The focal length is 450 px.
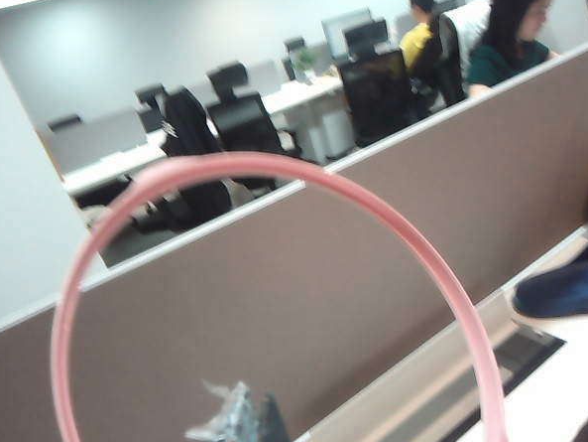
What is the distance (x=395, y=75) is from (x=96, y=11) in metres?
3.360

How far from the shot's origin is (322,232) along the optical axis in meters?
0.538

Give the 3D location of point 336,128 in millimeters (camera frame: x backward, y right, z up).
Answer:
(-4183, 396, 855)

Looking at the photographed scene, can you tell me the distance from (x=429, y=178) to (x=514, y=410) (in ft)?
1.038

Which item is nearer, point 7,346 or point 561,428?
point 7,346

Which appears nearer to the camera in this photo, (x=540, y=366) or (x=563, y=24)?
(x=540, y=366)

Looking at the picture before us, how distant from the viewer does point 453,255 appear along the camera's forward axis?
0.669 meters

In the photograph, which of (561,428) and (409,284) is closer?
(561,428)

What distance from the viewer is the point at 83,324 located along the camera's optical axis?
424 millimetres

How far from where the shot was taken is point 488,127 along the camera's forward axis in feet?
2.107

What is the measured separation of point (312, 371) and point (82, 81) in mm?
5049

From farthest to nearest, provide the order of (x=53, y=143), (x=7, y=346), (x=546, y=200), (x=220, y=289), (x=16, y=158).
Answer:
(x=53, y=143), (x=16, y=158), (x=546, y=200), (x=220, y=289), (x=7, y=346)

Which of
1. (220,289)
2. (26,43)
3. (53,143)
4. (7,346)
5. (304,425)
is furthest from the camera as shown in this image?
(26,43)

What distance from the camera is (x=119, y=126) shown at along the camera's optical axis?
4.053m

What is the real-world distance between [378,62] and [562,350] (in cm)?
275.3

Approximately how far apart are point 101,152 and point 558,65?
12.977 feet

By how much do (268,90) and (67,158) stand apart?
1.870 meters

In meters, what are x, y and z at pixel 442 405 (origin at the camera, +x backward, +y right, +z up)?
(-0.608, 0.202, -0.251)

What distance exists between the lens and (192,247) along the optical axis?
46.2cm

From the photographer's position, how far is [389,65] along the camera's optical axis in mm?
3069

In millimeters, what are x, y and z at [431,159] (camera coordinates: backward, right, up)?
(-602, 184, 82)

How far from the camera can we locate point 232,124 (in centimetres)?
317.6

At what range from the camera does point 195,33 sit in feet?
16.270
